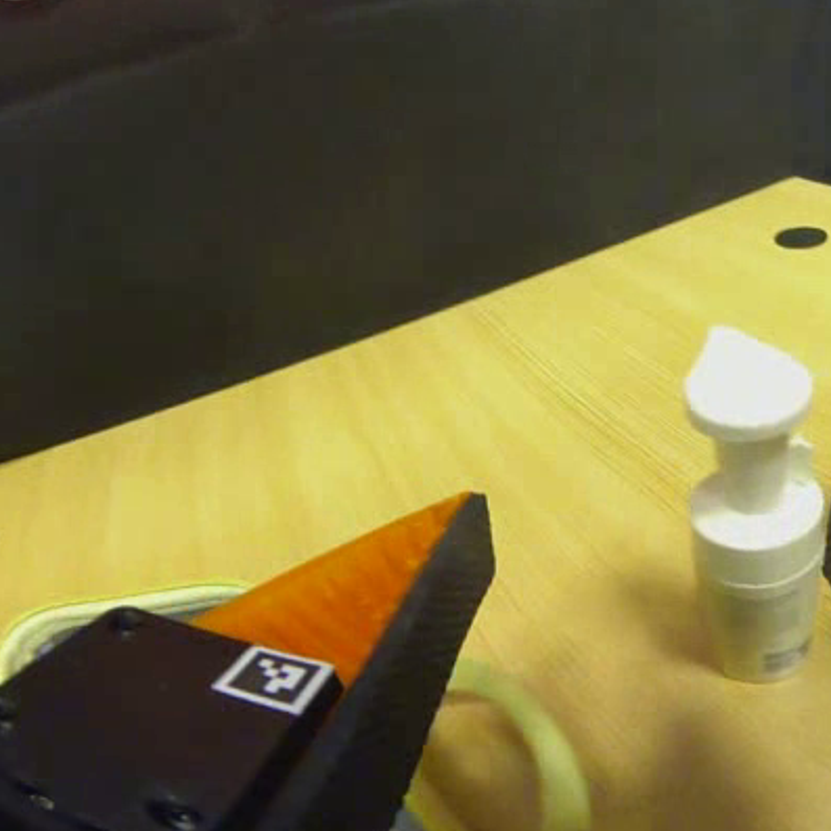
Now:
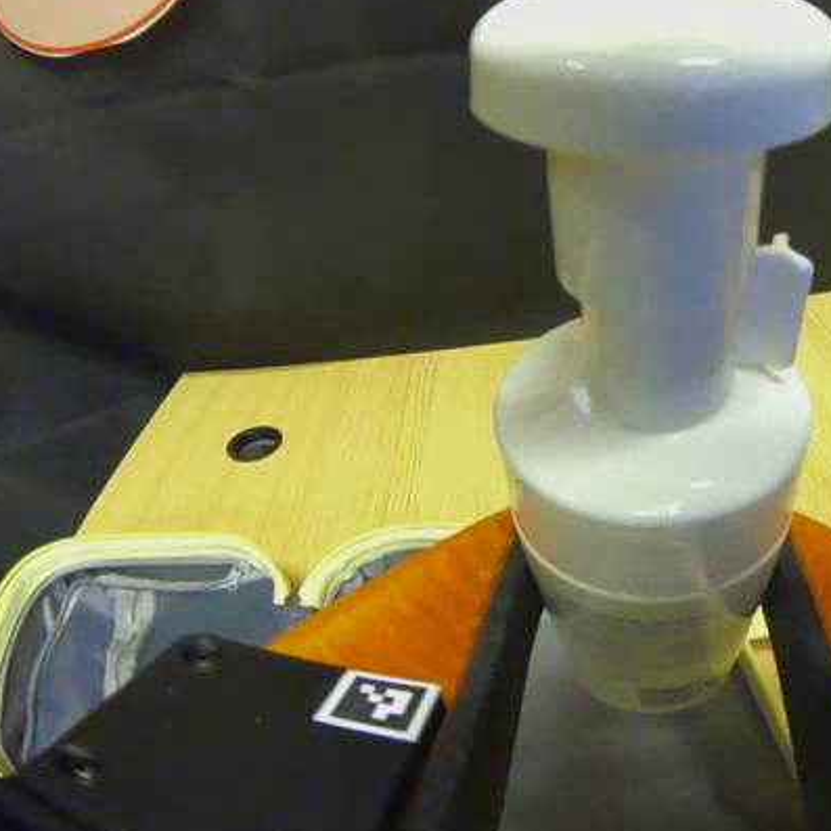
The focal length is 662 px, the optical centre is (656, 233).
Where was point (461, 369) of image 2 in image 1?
[135, 442]
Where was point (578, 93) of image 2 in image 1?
moved
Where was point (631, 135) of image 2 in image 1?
moved
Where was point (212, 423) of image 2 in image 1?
out of view
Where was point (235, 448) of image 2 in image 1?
out of view
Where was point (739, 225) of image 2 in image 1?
moved
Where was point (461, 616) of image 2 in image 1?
on the gripper
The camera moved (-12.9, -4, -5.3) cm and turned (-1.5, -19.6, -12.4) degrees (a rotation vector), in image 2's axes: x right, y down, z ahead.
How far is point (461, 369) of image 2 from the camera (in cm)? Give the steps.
Same point in image 1: (135, 442)
Lens distortion: too large to triangulate
Depth by eye ≈ 57.9 cm
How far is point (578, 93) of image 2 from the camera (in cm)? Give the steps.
Same point in image 1: it moved, so can't triangulate
Depth by eye ≈ 6.0 cm
